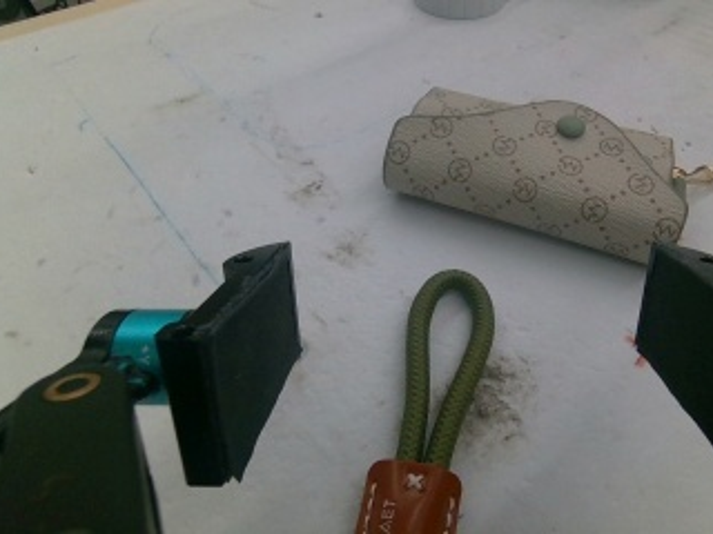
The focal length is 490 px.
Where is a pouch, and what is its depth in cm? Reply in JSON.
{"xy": [533, 170], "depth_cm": 17.2}
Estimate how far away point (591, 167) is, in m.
0.170
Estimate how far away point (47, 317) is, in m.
0.163
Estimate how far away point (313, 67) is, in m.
0.264
